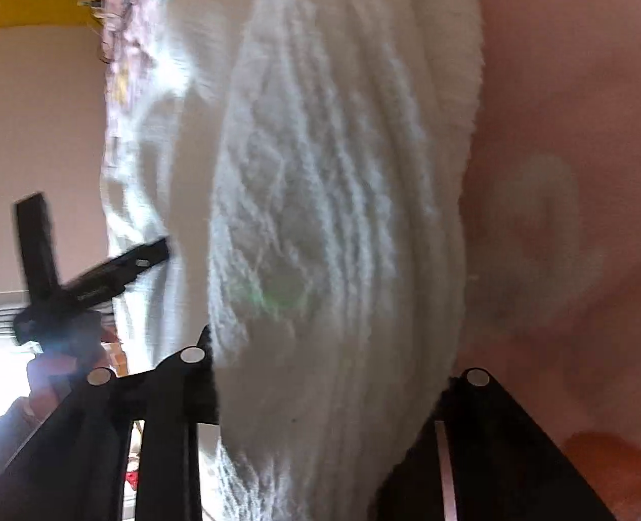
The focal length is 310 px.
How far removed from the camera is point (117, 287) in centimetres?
19.6

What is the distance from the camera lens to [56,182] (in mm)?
1144

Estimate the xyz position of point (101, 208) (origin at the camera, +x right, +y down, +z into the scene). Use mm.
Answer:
(-1150, -241, 1346)

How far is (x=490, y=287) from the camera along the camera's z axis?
0.102 m

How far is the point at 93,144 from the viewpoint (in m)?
1.265

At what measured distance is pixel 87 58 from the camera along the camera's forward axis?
1.117m

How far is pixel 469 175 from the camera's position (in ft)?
0.326

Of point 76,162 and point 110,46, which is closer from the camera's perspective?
point 110,46

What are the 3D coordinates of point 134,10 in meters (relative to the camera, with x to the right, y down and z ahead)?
(-0.488, -0.654, 0.520)

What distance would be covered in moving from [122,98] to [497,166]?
82.1 cm

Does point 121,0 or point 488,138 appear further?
point 121,0

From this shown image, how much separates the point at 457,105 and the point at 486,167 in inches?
0.93

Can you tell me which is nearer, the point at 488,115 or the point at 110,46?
the point at 488,115

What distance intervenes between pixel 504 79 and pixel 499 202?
0.042m

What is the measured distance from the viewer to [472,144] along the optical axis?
9.7 cm

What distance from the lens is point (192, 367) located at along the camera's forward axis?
78 mm

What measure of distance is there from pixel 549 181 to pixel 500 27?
0.056m
